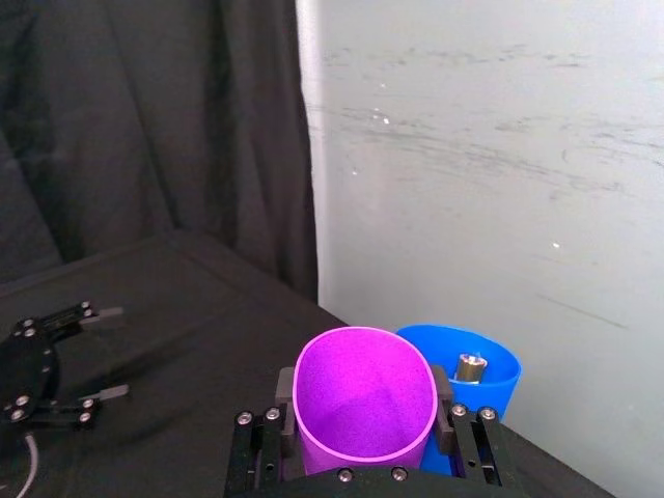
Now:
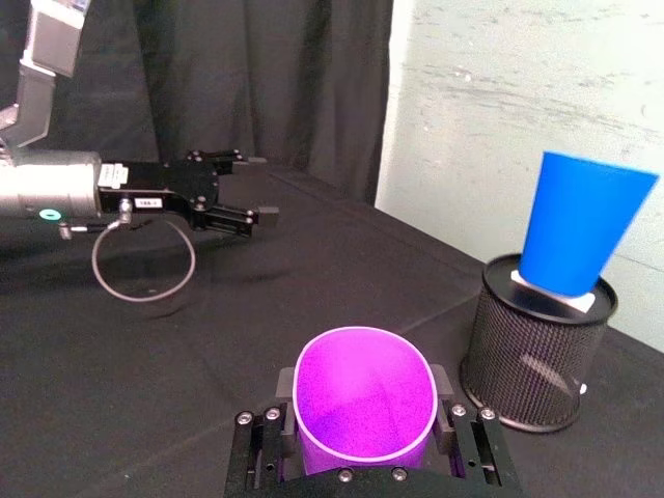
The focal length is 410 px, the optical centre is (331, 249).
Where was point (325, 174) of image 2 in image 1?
[257, 232]
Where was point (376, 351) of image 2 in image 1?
moved
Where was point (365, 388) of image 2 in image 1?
moved
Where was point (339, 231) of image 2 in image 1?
[249, 337]
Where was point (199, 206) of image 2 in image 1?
[16, 414]
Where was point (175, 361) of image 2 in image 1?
out of view
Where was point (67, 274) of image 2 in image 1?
out of view
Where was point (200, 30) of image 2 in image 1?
[81, 112]
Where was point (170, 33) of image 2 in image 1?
[45, 121]
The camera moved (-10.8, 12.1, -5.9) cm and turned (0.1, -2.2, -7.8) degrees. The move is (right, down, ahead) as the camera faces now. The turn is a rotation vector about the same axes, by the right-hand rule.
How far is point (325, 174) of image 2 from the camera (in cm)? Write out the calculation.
In image 1: (257, 232)
Lens distortion: small
Corrected for the turn = (257, 232) rotated by (-0.1, 2.2, 7.8) degrees = (276, 224)
Parallax in y = 224 - 174 = 50 px
Pixels from centre = 224 - 249 = -25 px
Depth = (focal length × move down - pixels from centre × move ahead) / parallax = (410 × 12.1 - (-25) × (-5.9)) / 50 = (4961 - 147.5) / 50 = 4813.5 / 50 = 96.3 cm
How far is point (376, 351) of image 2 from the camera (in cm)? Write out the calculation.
In image 1: it moved, so can't triangulate
Depth ≈ 16.4 cm
